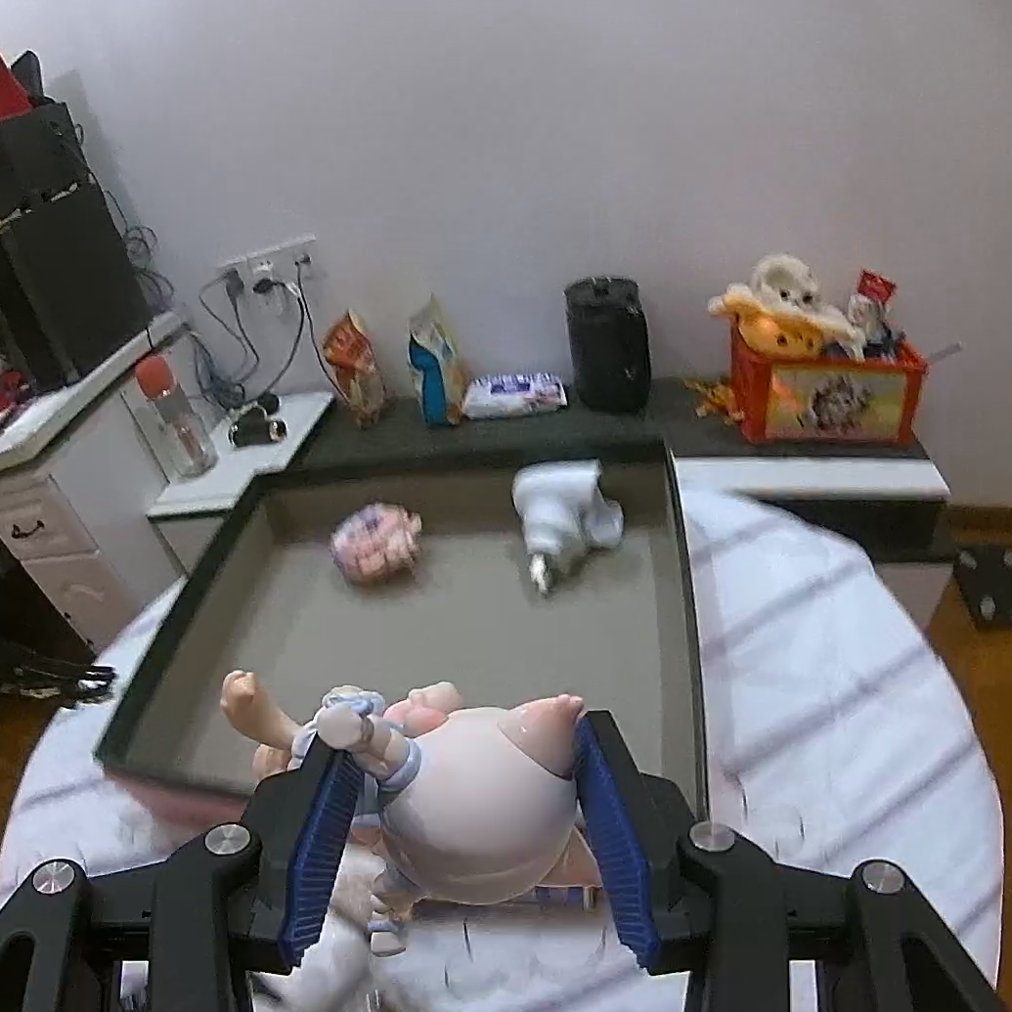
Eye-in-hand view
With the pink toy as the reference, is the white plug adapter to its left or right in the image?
Right
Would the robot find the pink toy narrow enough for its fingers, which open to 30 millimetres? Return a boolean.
False
